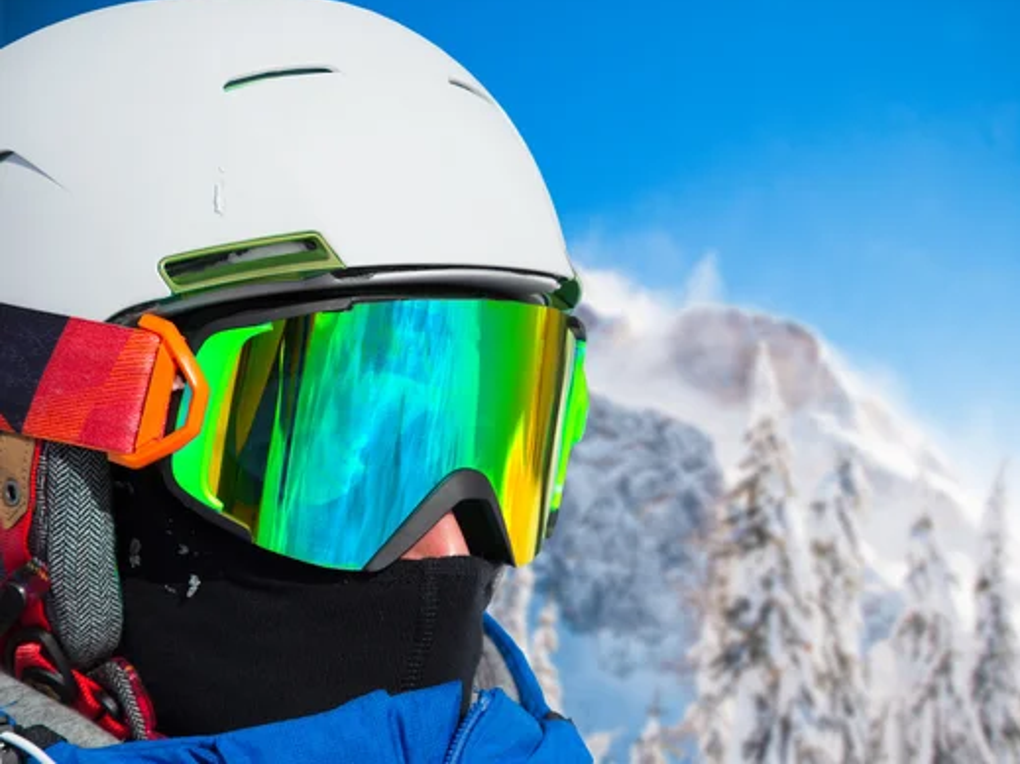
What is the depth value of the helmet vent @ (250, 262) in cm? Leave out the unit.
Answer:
54.2
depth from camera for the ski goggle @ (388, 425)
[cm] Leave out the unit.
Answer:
55.2
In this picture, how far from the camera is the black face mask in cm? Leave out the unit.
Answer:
54.6
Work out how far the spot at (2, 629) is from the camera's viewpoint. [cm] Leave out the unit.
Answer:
55.7
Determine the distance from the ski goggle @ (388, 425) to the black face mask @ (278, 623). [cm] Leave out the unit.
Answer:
8.5
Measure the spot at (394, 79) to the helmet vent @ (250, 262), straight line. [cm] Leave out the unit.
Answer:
10.9
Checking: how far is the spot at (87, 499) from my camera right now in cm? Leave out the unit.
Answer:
54.5
